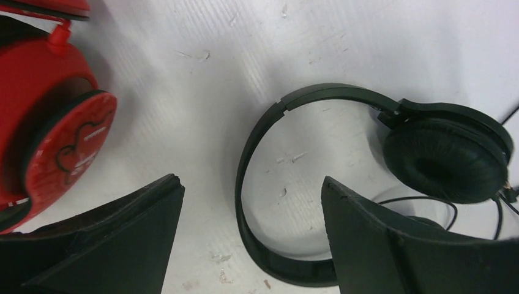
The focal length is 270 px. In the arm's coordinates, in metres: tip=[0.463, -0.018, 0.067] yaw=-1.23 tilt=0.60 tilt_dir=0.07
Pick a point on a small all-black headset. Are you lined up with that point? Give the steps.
Small all-black headset: pixel (447, 149)
Where the gripper would land if lowered vertically: (240, 155)
Offset right in the picture ≈ 0.113 m
Offset up in the picture ≈ 0.017 m
Picture right, in the arm's axes = (cos(yaw), sin(yaw)) = (cos(-1.23), sin(-1.23)) = (0.334, -0.942)
Picture up, in the arm's axes = (-sin(yaw), cos(yaw)) = (0.942, 0.334)
Move = offset right * picture right + offset up * picture up = 0.113 * (0.334, -0.942) + 0.017 * (0.942, 0.334) = (0.054, -0.101) m
Goal = tip + move = (0.463, -0.018) + (0.054, -0.101) = (0.517, -0.119) m
Length of the move = sqrt(0.054^2 + (-0.101)^2) = 0.115 m
Lined up (within 0.02 m)? 0.115 >= 0.02, so no
